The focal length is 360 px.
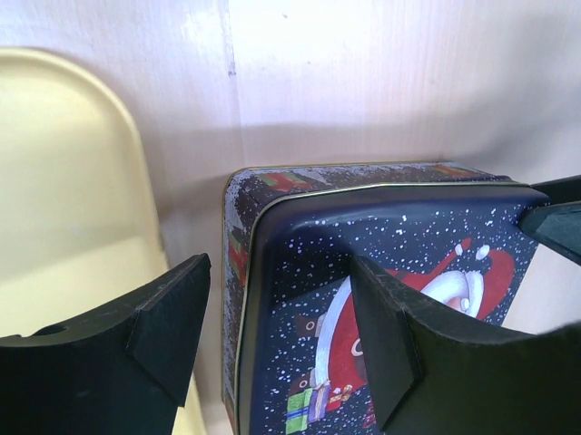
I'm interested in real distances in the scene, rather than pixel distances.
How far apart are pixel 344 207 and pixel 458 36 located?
14.0 cm

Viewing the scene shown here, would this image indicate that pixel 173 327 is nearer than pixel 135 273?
Yes

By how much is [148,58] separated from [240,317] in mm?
113

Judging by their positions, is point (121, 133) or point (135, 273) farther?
point (135, 273)

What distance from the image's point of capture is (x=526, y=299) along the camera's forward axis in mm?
377

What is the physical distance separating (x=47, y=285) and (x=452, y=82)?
0.238m

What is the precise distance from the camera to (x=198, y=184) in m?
0.167

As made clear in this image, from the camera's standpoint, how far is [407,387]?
0.076 meters

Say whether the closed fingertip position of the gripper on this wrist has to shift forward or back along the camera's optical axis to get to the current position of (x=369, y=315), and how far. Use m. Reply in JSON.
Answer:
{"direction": "back", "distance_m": 0.037}

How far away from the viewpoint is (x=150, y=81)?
0.141m

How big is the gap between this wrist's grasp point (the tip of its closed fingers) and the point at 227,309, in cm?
5.1

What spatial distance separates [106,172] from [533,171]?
308 millimetres

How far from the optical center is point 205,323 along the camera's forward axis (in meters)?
0.197

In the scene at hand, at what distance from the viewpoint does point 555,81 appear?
25.3 centimetres

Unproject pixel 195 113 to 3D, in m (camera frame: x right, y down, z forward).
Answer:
(-0.042, -0.047, 0.154)

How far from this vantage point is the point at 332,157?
0.638ft

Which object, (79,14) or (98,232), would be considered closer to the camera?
(79,14)

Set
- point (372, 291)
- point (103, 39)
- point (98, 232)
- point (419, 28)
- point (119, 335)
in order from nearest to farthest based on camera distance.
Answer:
point (119, 335) < point (372, 291) < point (103, 39) < point (98, 232) < point (419, 28)

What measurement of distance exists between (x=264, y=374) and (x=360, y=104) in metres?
0.143

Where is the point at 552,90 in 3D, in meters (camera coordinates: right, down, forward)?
(0.189, -0.097, 0.256)

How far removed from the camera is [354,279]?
0.448ft

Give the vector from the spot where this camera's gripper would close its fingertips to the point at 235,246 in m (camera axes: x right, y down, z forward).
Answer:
(-0.019, -0.006, 0.007)

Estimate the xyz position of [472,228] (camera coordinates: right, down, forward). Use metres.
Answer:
(0.087, 0.003, 0.171)

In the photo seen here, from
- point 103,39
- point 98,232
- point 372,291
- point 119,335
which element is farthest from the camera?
point 98,232

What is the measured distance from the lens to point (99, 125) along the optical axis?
0.137 m

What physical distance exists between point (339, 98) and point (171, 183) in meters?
0.094

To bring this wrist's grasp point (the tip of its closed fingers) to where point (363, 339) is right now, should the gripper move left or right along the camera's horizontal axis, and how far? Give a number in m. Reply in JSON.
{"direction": "right", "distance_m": 0.031}
